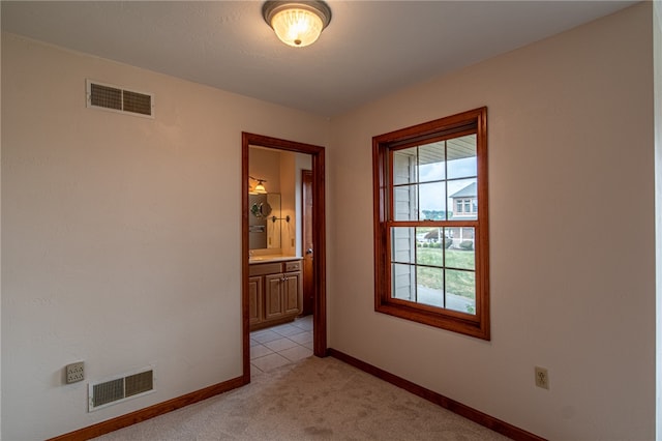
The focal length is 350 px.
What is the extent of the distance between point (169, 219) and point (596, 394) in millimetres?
2863

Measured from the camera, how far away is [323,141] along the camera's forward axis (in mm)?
3568

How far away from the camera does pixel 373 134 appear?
3.13 metres

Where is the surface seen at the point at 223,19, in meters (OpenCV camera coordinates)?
(-0.57, -1.07, 1.85)

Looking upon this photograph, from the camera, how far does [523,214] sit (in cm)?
216

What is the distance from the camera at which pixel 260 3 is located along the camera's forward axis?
1.71m

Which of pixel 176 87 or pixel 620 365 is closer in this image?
pixel 620 365

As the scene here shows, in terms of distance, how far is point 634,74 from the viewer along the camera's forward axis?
175 centimetres

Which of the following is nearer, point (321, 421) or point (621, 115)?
point (621, 115)

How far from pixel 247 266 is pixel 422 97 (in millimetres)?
1983

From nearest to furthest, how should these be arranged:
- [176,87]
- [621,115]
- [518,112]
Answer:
[621,115] → [518,112] → [176,87]

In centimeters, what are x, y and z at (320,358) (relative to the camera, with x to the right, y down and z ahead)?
(-11, 138, 348)

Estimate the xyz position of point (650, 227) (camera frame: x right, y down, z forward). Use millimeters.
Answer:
(1560, 33, 1698)

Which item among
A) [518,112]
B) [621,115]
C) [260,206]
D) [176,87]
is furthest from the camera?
[260,206]

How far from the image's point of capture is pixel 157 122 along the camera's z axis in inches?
98.6

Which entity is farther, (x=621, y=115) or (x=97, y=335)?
(x=97, y=335)

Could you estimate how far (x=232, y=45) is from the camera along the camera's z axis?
6.94 ft

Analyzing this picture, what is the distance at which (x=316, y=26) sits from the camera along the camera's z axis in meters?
1.78

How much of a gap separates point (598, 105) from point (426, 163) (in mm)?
1189

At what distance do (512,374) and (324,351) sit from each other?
1.84 meters

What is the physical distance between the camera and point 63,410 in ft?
6.90

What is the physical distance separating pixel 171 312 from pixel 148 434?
2.52ft

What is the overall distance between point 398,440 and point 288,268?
285 centimetres
